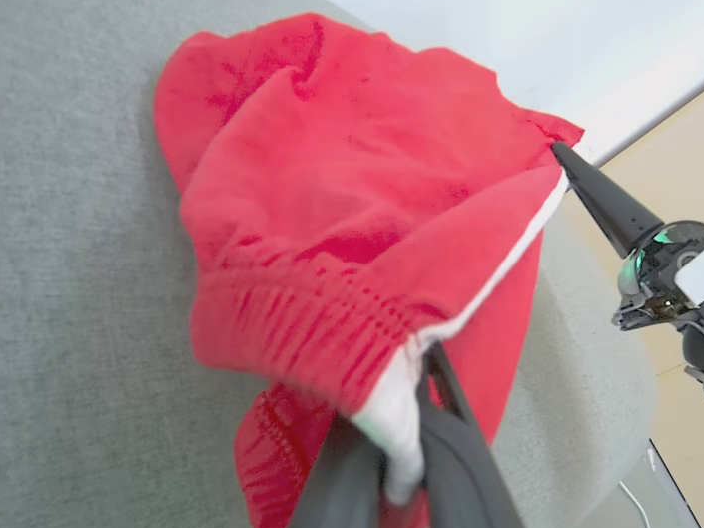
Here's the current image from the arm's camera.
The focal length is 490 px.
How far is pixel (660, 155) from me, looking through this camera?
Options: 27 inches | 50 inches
50 inches
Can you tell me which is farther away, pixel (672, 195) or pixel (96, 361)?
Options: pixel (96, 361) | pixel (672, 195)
pixel (672, 195)
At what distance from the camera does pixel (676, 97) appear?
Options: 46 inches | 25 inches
46 inches
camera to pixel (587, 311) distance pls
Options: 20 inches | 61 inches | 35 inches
20 inches
